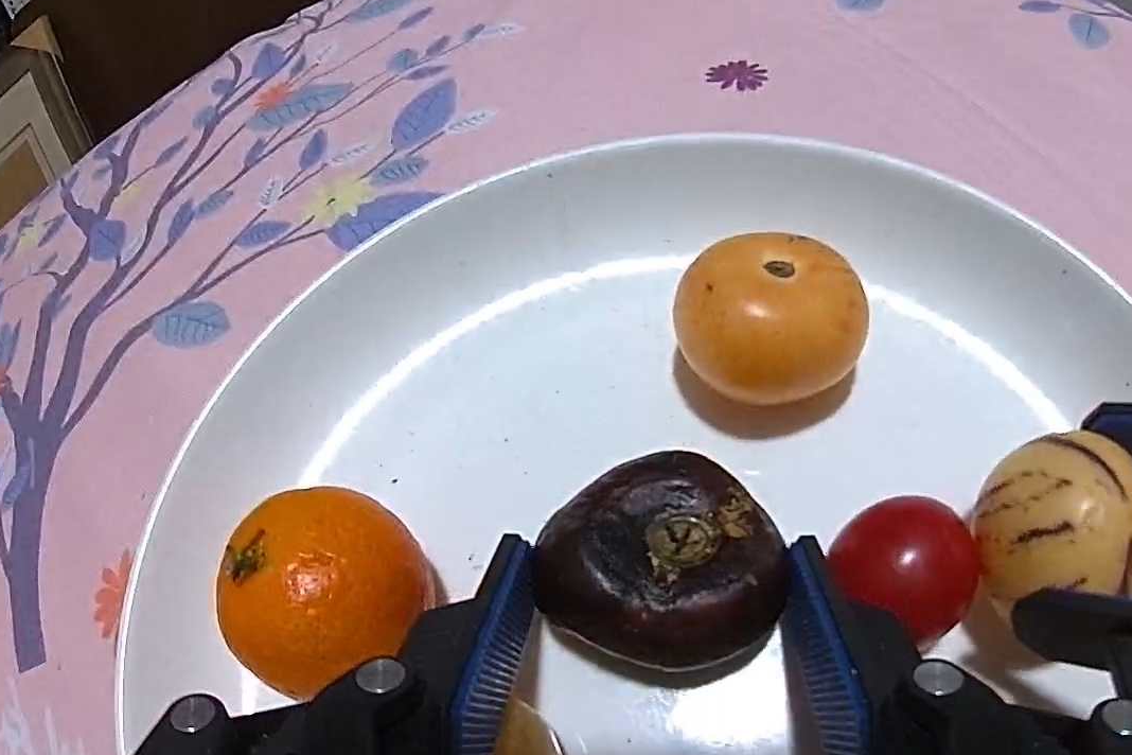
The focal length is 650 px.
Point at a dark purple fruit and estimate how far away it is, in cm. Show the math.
Position in the image: (662, 567)
Edge pixels: (589, 485), (730, 655)
Apparent span = sqrt((730 - 589)**2 + (655 - 485)**2) = 221 px
Real span ~ 4.1 cm
Distance from the camera = focal length * real span / apparent span = 650 * 4.1 / 221 = 12.1 cm
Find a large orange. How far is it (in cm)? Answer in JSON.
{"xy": [326, 582], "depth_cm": 10.2}
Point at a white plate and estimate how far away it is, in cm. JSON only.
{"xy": [485, 357], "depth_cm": 16.6}
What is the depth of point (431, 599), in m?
0.123
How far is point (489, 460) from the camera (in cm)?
15.3
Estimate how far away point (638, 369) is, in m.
0.164
